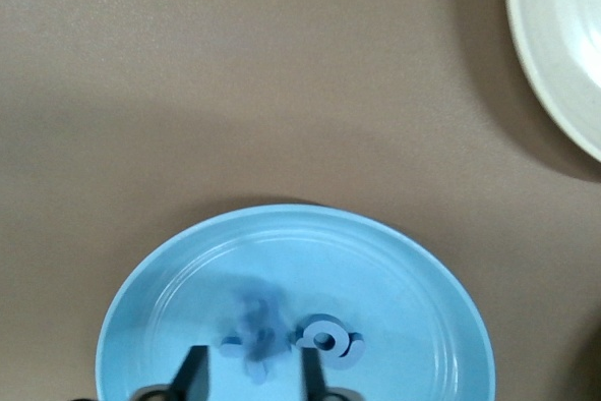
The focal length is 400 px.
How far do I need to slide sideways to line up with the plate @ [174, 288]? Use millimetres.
42 millimetres left

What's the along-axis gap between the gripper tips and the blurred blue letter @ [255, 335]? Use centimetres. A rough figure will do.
4 centimetres

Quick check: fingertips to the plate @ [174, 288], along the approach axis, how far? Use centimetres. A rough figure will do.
4 centimetres

